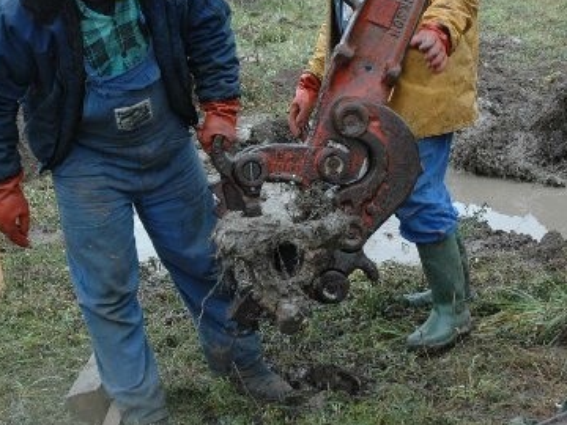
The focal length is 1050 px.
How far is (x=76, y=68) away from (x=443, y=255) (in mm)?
1768

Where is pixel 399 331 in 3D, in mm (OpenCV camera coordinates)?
(512, 525, 4673)

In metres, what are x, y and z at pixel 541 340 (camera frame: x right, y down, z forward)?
(1.07, 0.53, 4.41)

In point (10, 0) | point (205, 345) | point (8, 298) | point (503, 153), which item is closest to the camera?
point (10, 0)

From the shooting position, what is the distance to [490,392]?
4.01m

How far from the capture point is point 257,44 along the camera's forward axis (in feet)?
36.9

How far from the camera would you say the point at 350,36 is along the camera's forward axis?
3.79 meters

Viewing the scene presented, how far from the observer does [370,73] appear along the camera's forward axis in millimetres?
3820

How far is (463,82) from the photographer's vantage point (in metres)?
4.12

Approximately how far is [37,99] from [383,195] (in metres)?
1.28

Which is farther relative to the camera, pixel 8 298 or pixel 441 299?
pixel 8 298

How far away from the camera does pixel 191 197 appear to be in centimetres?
399

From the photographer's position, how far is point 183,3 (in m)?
3.71

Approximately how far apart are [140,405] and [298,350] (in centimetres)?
86

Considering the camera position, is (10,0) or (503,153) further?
(503,153)

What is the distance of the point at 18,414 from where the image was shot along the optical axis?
4154 millimetres

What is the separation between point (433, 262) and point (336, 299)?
829 millimetres

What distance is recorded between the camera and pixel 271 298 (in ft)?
11.6

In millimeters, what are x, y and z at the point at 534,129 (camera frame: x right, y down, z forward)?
(1793, -591, 7512)

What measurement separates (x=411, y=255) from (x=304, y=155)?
229cm

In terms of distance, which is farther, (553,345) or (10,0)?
(553,345)

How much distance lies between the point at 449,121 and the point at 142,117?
1213 mm

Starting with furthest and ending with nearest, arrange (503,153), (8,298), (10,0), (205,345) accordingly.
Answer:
(503,153) > (8,298) > (205,345) > (10,0)
